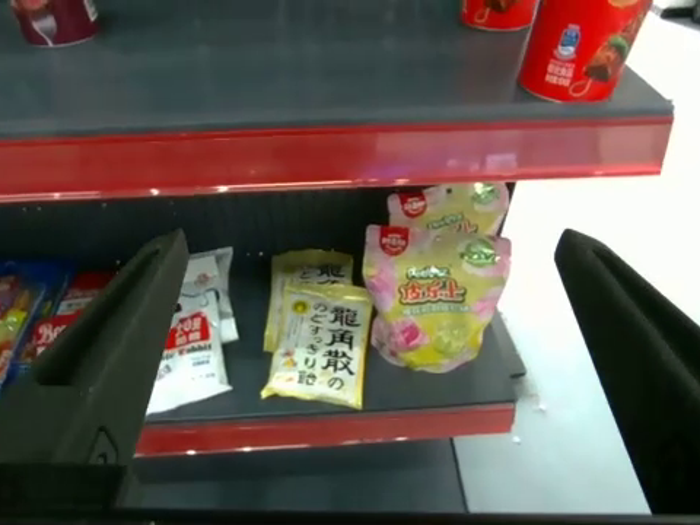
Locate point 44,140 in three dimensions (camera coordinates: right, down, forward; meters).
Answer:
(-0.192, -0.077, 0.298)

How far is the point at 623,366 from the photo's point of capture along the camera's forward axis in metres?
0.098

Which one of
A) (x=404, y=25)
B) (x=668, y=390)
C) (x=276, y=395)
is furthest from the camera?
(x=276, y=395)

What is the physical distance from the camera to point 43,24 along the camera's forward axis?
0.393 meters

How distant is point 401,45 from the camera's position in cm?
40.6

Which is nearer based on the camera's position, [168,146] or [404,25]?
[168,146]

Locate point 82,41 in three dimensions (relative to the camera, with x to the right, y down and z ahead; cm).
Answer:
(-23.6, -19.5, 42.0)

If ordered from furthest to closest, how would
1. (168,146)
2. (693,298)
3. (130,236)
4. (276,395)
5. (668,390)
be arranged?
(693,298) > (130,236) > (276,395) > (168,146) > (668,390)

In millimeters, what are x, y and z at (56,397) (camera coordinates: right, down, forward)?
(-45, 21, 74)

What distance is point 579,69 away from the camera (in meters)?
0.315

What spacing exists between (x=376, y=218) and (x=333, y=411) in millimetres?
306

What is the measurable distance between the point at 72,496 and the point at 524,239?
173.8 cm

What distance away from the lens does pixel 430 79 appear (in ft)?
1.164

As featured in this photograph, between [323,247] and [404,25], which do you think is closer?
[404,25]

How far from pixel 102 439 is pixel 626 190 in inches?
82.25

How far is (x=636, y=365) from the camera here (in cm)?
9.3

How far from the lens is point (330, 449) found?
1.000 metres

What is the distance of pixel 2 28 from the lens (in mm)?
455

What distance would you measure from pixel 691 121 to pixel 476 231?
2075 mm

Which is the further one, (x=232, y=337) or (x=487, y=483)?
(x=487, y=483)

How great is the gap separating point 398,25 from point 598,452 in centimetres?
112.2

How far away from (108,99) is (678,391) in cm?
36.1

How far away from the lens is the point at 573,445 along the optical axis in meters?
1.170
